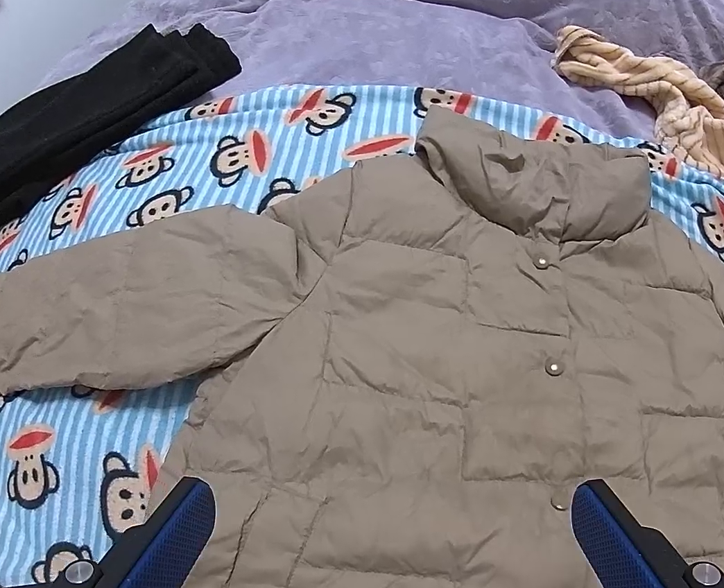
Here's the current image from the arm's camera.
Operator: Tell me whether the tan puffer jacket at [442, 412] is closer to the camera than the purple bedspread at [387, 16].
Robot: yes
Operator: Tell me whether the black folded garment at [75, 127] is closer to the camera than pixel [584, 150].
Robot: no
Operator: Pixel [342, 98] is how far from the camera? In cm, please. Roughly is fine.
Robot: 49 cm
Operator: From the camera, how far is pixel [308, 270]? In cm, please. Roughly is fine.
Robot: 34 cm
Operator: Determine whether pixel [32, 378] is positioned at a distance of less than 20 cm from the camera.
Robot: no
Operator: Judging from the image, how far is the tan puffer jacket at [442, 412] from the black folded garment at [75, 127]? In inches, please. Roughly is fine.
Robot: 23 in
